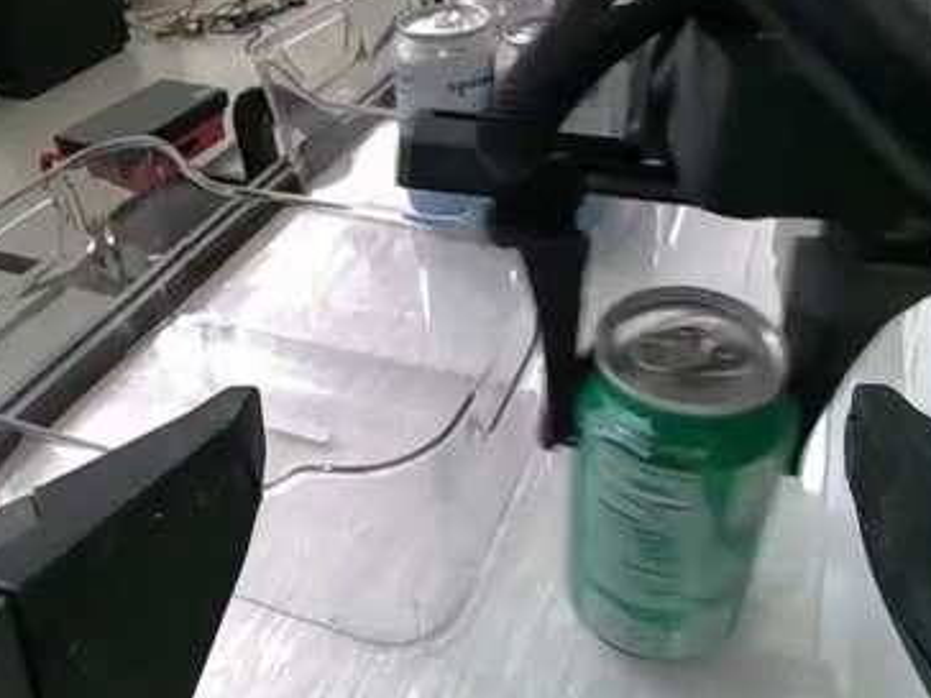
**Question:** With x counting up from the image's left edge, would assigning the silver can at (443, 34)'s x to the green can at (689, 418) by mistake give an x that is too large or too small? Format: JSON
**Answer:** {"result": "too small"}

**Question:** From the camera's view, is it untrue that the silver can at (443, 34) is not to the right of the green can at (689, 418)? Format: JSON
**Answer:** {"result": "no"}

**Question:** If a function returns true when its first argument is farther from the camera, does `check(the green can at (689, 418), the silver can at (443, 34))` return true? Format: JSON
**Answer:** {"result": "no"}

